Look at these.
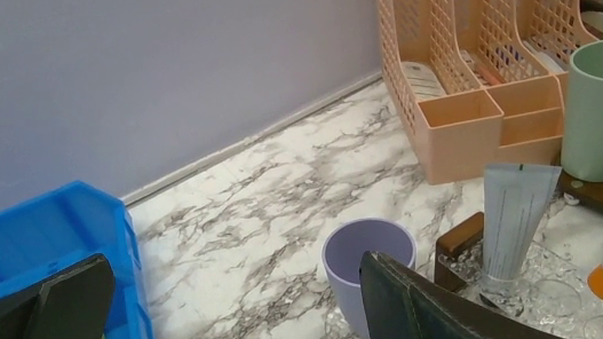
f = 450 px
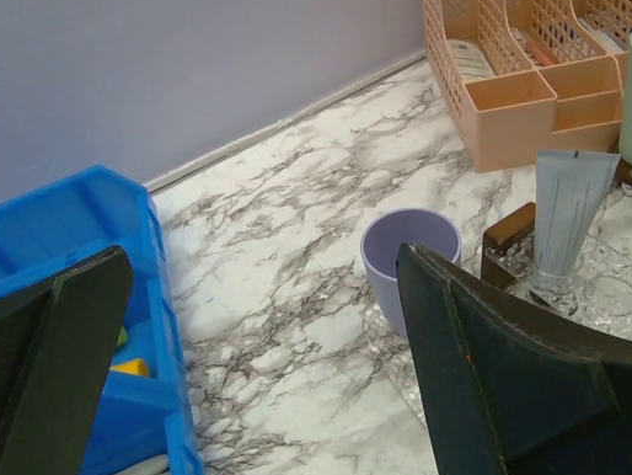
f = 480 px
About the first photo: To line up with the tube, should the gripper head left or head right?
right
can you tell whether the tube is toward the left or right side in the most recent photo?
right
